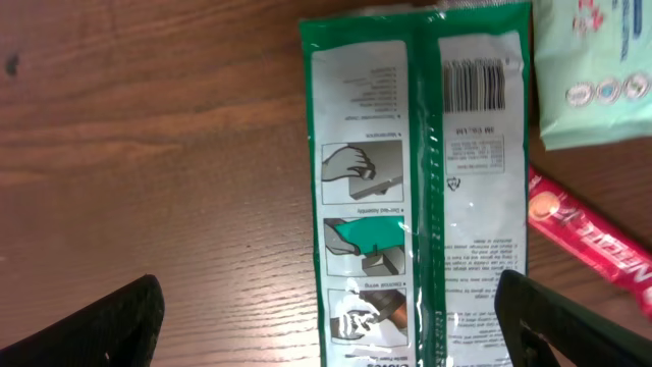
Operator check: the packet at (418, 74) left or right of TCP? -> right
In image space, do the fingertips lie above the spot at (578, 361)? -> yes
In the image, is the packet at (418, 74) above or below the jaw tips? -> above
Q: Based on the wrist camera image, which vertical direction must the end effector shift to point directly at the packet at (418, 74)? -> up
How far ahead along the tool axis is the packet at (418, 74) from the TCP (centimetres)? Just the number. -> 13.8
